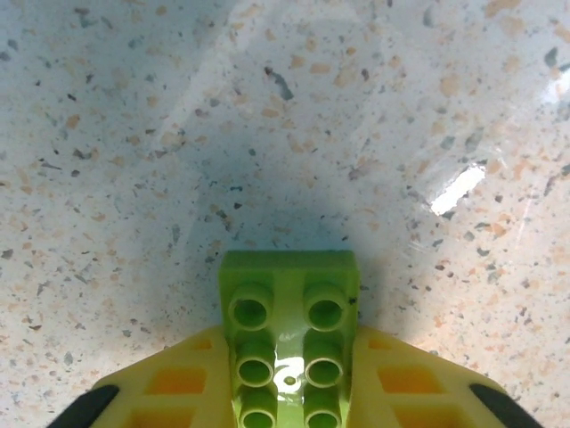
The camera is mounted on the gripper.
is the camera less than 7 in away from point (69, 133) yes
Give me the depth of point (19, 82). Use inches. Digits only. 2.9
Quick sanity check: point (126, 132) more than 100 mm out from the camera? no
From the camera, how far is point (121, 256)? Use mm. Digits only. 87
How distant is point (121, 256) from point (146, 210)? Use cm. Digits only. 1.5
